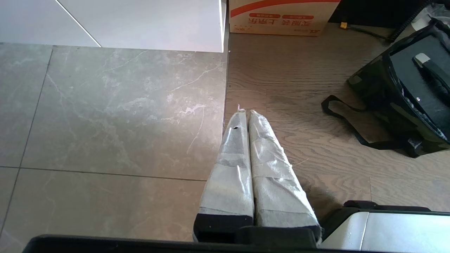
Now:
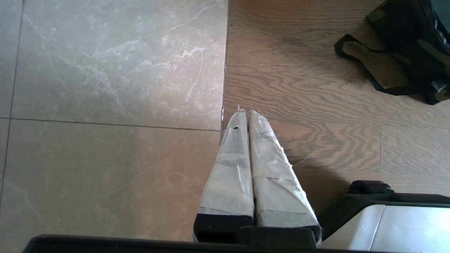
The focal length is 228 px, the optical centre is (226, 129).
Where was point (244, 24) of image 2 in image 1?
[241, 85]
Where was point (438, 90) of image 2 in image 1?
[414, 146]
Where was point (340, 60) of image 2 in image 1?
[327, 116]
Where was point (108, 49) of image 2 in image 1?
[119, 105]
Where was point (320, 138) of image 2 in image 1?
[313, 189]
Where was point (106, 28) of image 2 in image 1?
[118, 87]
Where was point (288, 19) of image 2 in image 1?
[279, 81]
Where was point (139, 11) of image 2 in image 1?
[149, 73]
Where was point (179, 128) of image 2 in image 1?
[180, 178]
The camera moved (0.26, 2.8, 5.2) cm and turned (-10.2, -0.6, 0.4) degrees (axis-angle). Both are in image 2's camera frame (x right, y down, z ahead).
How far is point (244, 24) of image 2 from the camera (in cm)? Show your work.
Match in image 1: (241, 85)
Lens distortion: small
Without the rotation = (241, 85) rotated by (10.2, 0.6, -0.4) degrees = (244, 41)
Shift in y = 41 - 24 = 17 px
Pixels from centre = 41 - 129 = -88 px
Depth = (focal length * move down - pixels from centre * move ahead) / shift = (228 * 2.8 - (-88) * 5.2) / 17 = (638.4 - (-457.6)) / 17 = 1096 / 17 = 64.5 cm
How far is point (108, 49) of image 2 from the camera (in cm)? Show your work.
Match in image 1: (119, 105)
Lens distortion: small
Without the rotation = (119, 105) rotated by (10.2, 0.6, -0.4) degrees = (118, 64)
Shift in y = 64 - 49 = 15 px
Pixels from centre = 64 - 129 = -65 px
Depth = (focal length * move down - pixels from centre * move ahead) / shift = (228 * 2.8 - (-65) * 5.2) / 15 = (638.4 - (-338)) / 15 = 976.4 / 15 = 65.1 cm
